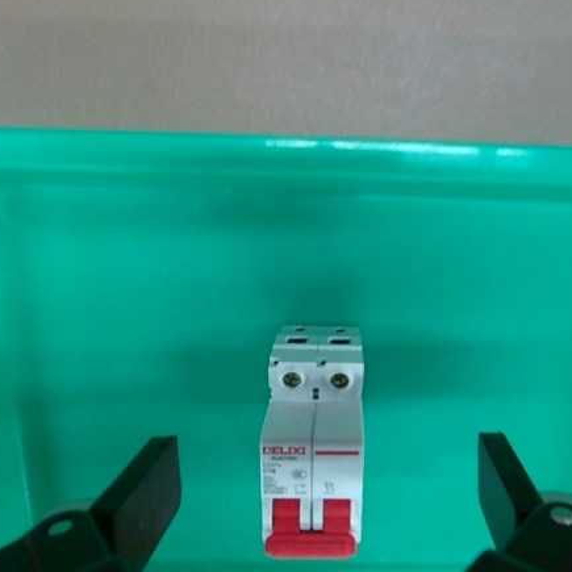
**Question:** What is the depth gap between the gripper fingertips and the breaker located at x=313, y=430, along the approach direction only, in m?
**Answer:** 0.014 meters

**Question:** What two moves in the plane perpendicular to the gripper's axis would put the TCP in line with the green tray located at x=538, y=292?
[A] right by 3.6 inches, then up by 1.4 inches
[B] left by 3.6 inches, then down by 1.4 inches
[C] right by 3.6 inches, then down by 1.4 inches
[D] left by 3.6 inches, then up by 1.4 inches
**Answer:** A

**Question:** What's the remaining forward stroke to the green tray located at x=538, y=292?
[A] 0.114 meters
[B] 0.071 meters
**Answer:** B

